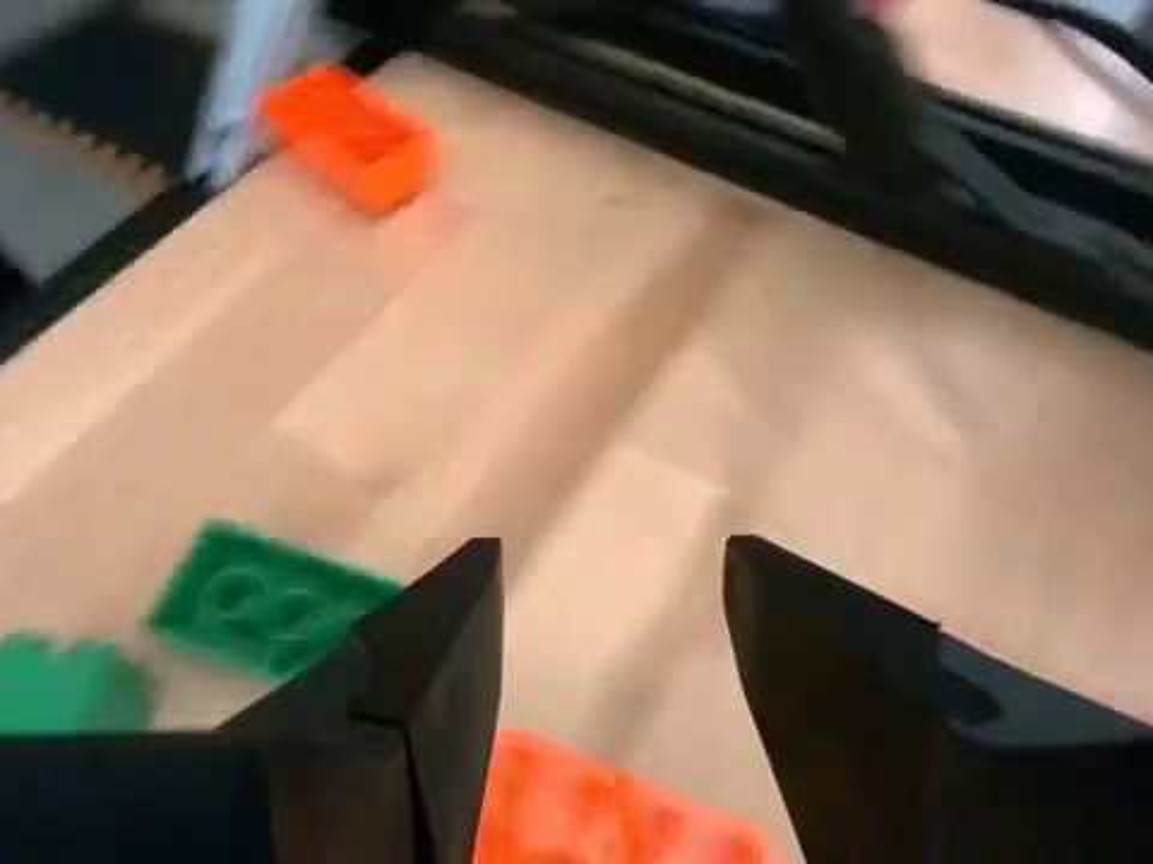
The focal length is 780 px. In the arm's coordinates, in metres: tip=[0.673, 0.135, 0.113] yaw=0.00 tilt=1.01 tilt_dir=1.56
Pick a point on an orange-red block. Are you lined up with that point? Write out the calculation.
Orange-red block: at (596, 805)
Where the gripper would land if lowered straight down: (583, 747)
Error right in the picture ≈ 0.002 m
Error up in the picture ≈ -0.012 m
Picture right, in the arm's axes = (cos(yaw), sin(yaw)) = (cos(0.00), sin(0.00)) = (1.000, 0.000)
Picture up, in the arm's axes = (-sin(yaw), cos(yaw)) = (0.000, 1.000)
Move = error right × picture right + error up × picture up = 0.002 × (1.000, 0.000) + (-0.012) × (0.000, 1.000) = (0.002, -0.012) m
Goal = tip + move = (0.673, 0.135) + (0.002, -0.012) = (0.675, 0.123) m
Length of the move = √(0.002² + (-0.012)²) = 0.012 m
Lined up (within 0.02 m)? 0.012 < 0.02, so yes
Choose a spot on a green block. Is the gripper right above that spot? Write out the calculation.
Green block: at (270, 598)
Where the gripper would land if lowered straight down: (583, 747)
Error right in the picture ≈ -0.077 m
Error up in the picture ≈ 0.031 m
Picture right, in the arm's axes = (cos(yaw), sin(yaw)) = (cos(0.00), sin(0.00)) = (1.000, 0.000)
Picture up, in the arm's axes = (-sin(yaw), cos(yaw)) = (0.000, 1.000)
Move = error right × picture right + error up × picture up = -0.077 × (1.000, 0.000) + 0.031 × (0.000, 1.000) = (-0.077, 0.031) m
Goal = tip + move = (0.673, 0.135) + (-0.077, 0.031) = (0.596, 0.166) m
Length of the move = √((-0.077)² + 0.031²) = 0.083 m
Lined up (within 0.02 m)? 0.083 ≥ 0.02, so no
